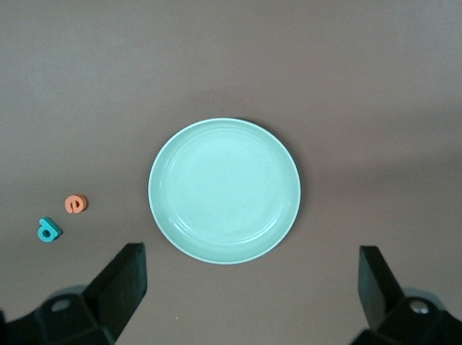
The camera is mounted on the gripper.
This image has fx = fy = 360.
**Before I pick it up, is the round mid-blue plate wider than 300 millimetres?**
no

